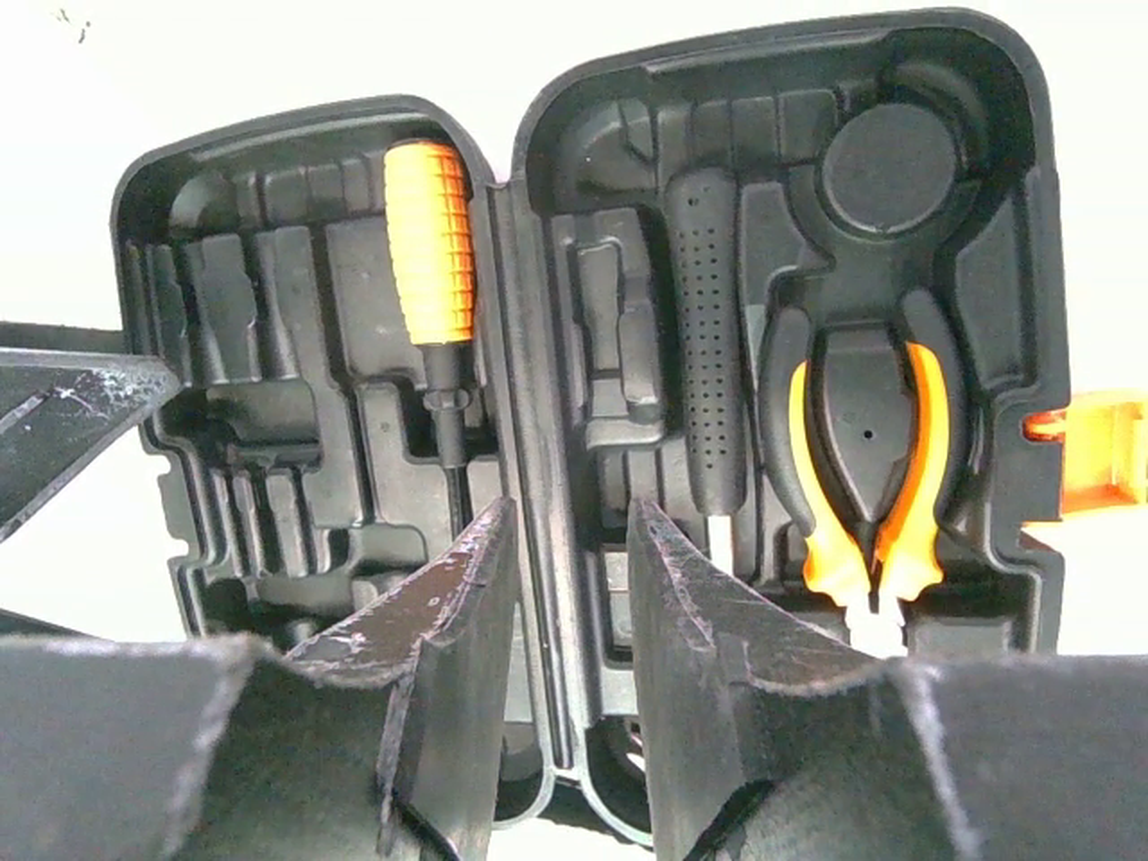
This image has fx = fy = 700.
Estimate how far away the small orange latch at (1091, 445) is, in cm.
22.1
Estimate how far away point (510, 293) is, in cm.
21.8
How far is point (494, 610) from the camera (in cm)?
9.6
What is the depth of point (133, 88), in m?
0.268
